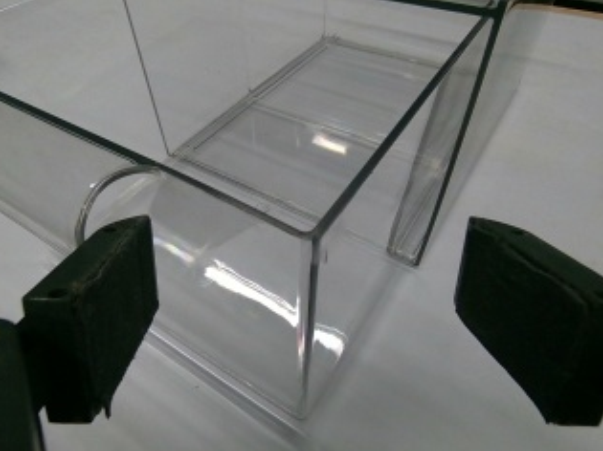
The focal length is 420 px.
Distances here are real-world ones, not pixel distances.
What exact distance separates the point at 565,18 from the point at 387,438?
40.5 cm

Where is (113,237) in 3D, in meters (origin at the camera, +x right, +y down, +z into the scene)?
(-0.037, 0.002, 0.080)

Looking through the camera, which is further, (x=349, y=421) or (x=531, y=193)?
(x=531, y=193)

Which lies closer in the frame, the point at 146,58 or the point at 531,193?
the point at 146,58

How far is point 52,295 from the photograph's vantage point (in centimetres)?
6.3

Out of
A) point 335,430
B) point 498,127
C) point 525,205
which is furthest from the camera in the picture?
point 498,127

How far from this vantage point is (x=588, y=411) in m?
0.07

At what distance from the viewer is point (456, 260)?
19.7cm

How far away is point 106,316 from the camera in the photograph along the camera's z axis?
2.77 inches

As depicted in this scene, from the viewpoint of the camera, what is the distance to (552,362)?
2.94 inches

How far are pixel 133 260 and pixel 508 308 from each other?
7.5cm

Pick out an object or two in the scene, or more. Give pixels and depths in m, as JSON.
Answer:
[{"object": "box", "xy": [251, 159], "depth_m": 0.245}]

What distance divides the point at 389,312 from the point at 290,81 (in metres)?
0.19

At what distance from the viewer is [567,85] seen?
0.30m

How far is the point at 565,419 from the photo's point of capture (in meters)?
0.07

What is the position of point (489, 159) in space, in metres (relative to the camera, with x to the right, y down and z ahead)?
(0.107, -0.038, 0.247)

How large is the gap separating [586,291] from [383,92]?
9.85 inches

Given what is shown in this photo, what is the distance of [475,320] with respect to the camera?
94 millimetres
